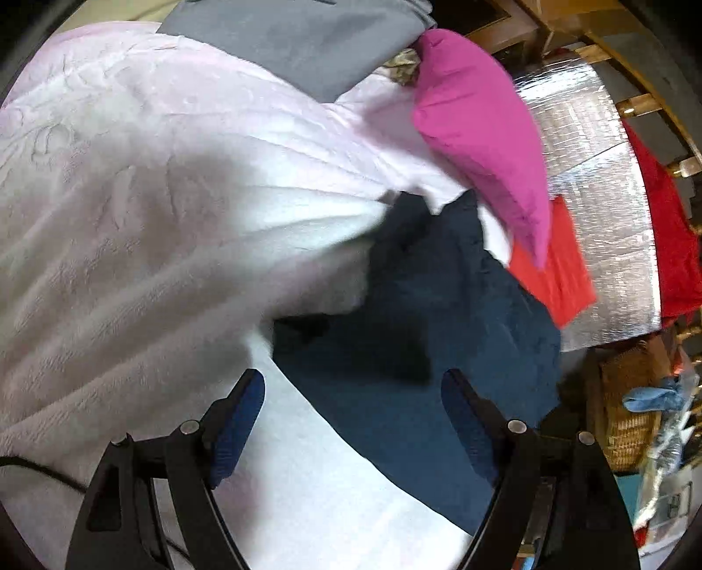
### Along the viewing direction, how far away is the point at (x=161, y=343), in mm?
It's 93 millimeters away.

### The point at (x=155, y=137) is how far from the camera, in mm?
It's roughly 108 millimeters from the lens.

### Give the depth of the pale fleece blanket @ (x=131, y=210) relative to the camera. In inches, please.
3.7 inches.

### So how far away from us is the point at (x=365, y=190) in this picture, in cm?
Roughly 23.0 centimeters.

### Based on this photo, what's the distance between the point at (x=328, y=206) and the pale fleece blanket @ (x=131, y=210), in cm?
I get 13.3 centimeters.

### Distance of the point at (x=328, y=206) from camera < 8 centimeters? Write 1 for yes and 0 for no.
0

